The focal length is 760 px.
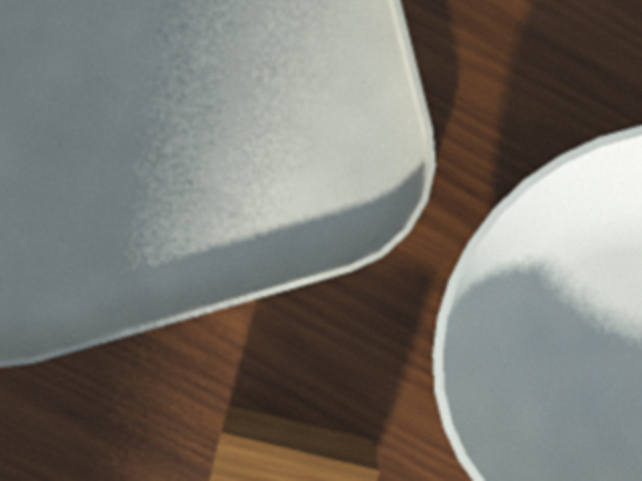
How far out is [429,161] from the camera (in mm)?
263

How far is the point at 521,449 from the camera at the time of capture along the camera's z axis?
0.893 ft

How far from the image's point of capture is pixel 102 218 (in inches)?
10.64

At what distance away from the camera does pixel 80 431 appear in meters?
0.281

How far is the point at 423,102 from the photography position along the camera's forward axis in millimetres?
261

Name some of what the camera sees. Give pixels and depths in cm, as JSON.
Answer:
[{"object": "tray", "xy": [98, 70], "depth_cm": 26.5}]
